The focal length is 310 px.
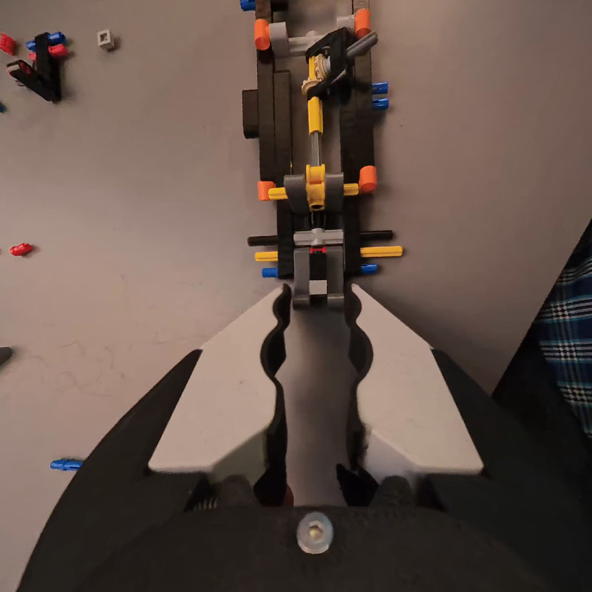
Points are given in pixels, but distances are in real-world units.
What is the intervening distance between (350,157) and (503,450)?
135 mm

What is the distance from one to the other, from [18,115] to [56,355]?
0.153m

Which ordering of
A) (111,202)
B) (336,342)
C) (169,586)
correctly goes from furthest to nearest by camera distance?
(111,202), (336,342), (169,586)

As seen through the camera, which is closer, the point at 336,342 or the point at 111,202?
the point at 336,342

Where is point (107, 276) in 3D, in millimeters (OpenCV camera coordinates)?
(-108, -10, 189)

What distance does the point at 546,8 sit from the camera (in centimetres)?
14.6

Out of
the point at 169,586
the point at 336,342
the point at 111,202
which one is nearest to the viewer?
the point at 169,586

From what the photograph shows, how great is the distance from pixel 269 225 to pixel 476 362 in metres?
0.124

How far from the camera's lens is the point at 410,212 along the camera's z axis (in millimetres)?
151

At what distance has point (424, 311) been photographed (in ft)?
0.472

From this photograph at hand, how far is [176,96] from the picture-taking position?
0.623ft

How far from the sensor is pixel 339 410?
0.148 m

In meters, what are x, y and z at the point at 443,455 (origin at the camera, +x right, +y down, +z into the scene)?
(0.031, 0.034, 0.060)

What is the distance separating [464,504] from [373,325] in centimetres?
5.8

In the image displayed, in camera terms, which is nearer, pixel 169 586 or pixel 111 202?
pixel 169 586

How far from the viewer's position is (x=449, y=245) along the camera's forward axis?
145 mm

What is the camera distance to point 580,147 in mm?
135

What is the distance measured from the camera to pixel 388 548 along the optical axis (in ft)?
0.142

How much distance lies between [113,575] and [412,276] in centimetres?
14.3

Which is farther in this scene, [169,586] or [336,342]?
[336,342]

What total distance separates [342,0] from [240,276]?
154 millimetres

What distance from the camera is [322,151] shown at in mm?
165

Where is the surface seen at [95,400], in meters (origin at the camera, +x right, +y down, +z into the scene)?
(-0.114, 0.061, 0.181)
